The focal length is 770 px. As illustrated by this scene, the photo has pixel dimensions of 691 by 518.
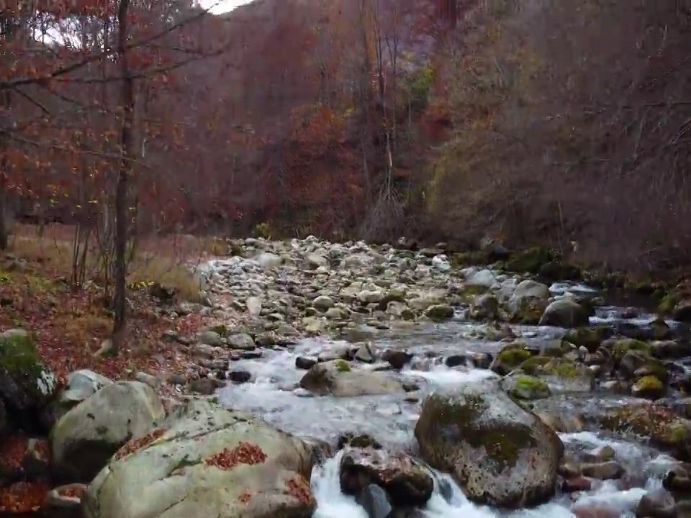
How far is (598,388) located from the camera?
9749 millimetres

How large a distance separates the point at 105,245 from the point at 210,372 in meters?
2.77

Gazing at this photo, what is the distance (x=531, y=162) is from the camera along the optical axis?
60.1 ft

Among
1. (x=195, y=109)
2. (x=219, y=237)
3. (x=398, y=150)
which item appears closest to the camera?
(x=195, y=109)

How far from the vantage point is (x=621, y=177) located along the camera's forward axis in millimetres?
10990

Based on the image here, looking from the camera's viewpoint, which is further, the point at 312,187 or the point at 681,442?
the point at 312,187

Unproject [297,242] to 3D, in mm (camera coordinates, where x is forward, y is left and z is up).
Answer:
(30612, 1919, 678)

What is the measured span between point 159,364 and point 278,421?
85.6 inches

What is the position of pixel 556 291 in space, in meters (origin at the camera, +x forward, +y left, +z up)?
(18.38, -5.00, -0.78)

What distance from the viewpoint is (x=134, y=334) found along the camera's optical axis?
10433 mm

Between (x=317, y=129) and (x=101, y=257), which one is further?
(x=317, y=129)

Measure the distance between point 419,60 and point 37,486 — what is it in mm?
34703

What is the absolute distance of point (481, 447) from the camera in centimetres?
681

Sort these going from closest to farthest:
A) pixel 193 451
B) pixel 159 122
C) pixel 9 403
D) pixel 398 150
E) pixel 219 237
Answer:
pixel 193 451 → pixel 9 403 → pixel 159 122 → pixel 219 237 → pixel 398 150

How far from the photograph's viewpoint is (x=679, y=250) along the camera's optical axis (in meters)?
14.5

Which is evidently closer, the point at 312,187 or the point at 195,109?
the point at 195,109

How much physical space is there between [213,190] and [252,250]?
1182 centimetres

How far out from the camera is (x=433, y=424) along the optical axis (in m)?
7.25

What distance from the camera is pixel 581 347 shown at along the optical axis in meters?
11.6

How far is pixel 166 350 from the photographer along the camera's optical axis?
406 inches

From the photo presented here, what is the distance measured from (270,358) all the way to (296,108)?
30358mm

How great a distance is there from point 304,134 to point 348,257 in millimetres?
15904

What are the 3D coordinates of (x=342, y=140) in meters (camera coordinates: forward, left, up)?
(38.01, 0.13, 5.87)
